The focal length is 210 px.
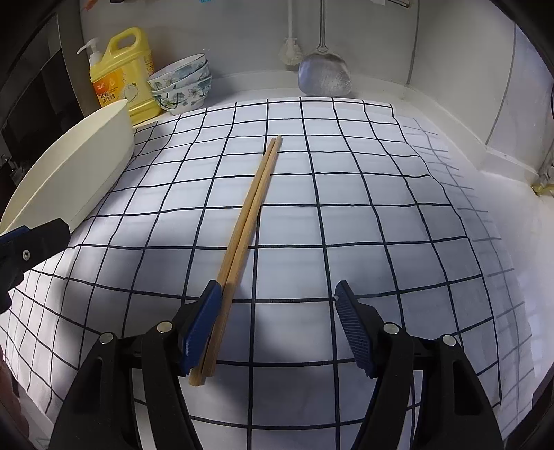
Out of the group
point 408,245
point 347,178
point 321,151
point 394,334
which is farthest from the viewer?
point 321,151

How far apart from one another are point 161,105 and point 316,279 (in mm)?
385

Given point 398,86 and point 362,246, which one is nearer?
point 362,246

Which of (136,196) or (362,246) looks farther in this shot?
(136,196)

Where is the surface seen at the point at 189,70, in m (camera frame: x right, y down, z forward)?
(-0.143, -0.270, 0.246)

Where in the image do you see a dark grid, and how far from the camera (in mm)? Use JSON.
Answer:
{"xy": [346, 194], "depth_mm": 174}

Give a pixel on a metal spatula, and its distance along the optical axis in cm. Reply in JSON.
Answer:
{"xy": [324, 74], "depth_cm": 27.4}

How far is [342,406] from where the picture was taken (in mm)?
85

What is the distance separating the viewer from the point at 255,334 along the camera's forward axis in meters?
0.114

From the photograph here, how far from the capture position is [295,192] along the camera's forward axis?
17.7cm

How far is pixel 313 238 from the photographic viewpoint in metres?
0.150

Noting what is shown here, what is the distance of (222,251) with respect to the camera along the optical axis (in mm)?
146

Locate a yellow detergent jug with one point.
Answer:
(123, 76)

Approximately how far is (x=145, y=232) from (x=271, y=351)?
14.1 centimetres

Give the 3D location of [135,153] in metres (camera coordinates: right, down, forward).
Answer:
(-0.210, -0.122, 0.247)

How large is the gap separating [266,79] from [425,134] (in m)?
0.318

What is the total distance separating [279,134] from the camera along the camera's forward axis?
237 mm

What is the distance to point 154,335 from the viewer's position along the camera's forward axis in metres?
0.065

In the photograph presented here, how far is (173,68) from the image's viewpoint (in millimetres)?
277

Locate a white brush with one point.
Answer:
[289,52]

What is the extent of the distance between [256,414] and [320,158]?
21.8 cm
